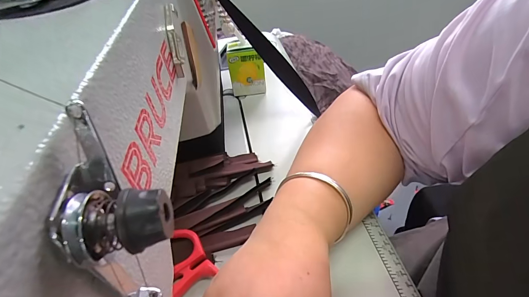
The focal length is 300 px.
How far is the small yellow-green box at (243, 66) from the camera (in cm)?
44.8
